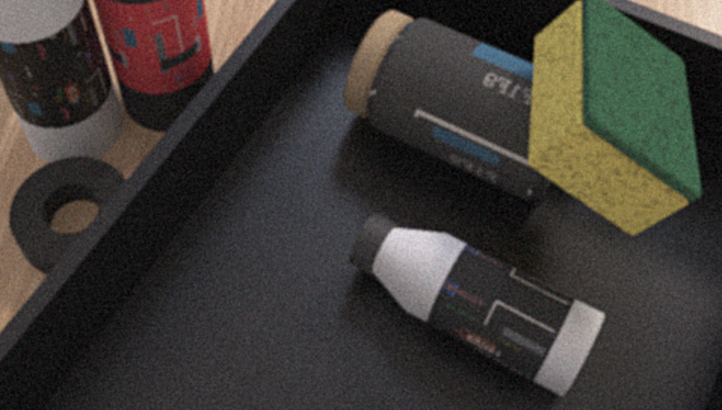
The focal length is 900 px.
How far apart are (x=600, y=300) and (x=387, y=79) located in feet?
0.536

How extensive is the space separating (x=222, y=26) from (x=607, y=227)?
272 mm

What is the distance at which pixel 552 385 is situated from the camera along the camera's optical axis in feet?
1.473

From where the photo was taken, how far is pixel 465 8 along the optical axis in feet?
1.856

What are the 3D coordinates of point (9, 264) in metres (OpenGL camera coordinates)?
(-0.199, -0.034, -0.494)

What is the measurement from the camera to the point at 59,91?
467 mm

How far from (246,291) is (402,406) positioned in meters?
0.102

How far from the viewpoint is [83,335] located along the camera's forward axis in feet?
1.494

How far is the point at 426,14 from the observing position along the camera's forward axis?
23.14 inches

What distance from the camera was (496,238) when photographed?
51.5 centimetres

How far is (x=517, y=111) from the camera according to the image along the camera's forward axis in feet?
1.566

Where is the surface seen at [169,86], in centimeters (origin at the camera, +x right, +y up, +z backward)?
(-11.0, 6.8, -50.6)

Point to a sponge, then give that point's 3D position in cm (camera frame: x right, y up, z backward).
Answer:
[612, 117], at (10.8, 3.8, -40.2)

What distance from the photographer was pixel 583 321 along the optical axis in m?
0.444

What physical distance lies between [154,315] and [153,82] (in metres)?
0.131
